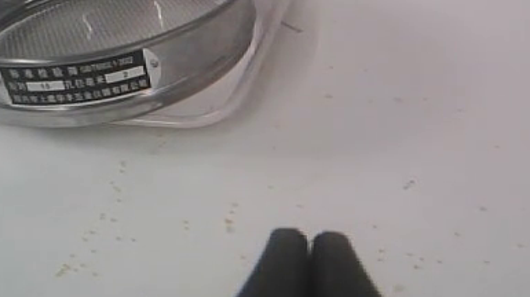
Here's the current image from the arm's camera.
1. Would a small leftward step of the gripper, as seen by the wrist camera, shrink its side-to-side gap to the steel sieve?
Yes
2. Going to the steel sieve and then back again, does the gripper move rightward first, in the camera's view?
No
